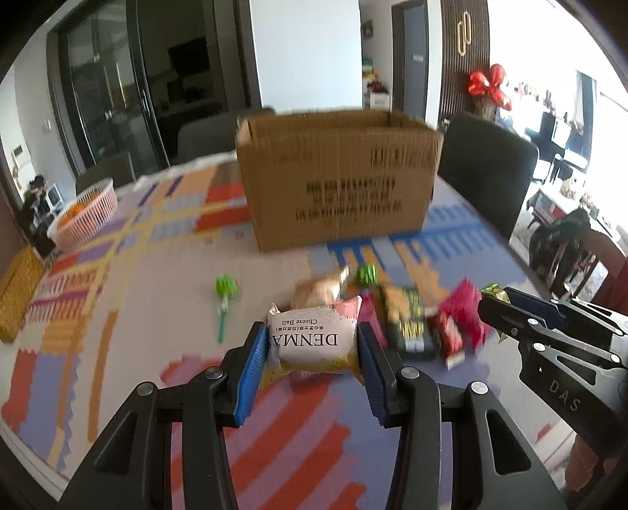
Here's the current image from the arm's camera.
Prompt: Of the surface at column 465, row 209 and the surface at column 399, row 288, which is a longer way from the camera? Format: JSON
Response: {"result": "surface at column 465, row 209"}

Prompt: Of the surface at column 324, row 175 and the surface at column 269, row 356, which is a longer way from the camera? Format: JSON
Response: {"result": "surface at column 324, row 175"}

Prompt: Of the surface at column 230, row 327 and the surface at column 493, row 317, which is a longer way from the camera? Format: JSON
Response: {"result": "surface at column 230, row 327"}

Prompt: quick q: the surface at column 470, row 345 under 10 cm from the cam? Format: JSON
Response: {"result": false}

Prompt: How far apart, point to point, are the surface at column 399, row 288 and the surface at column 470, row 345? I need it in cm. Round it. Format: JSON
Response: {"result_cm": 10}

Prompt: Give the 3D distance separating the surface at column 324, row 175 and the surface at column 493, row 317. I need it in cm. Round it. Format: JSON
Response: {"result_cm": 21}

